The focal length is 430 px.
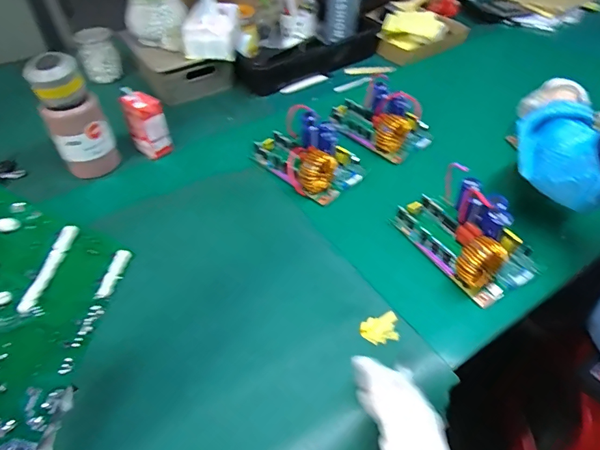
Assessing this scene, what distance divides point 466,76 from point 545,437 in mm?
925

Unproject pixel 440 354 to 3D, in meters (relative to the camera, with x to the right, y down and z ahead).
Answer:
(0.168, 0.156, 0.520)

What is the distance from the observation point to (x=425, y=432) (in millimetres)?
398

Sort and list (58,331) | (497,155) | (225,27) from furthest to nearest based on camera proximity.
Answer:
(225,27) > (497,155) > (58,331)

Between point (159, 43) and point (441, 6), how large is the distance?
2.658ft

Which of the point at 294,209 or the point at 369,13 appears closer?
the point at 294,209

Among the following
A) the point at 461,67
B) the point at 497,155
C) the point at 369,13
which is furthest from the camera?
the point at 369,13

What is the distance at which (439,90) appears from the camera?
0.973 metres

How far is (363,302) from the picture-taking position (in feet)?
1.897

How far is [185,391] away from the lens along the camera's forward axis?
0.502 m

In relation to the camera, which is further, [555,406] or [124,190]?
[555,406]

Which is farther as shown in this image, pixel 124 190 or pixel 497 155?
pixel 497 155

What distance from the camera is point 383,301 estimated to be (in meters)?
0.578

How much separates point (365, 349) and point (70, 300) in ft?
1.099

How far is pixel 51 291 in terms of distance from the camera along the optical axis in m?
0.372

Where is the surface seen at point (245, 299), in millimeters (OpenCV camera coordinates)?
(-72, 99, 576)

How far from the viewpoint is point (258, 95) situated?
95.2 cm

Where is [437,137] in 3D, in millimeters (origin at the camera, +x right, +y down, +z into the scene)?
(272, -173, 855)

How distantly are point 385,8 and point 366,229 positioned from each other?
2.573 ft

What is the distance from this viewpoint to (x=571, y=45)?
1108 millimetres

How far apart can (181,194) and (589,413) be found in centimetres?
82.0

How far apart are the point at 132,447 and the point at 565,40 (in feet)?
4.279

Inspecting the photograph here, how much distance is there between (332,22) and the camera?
1.047m
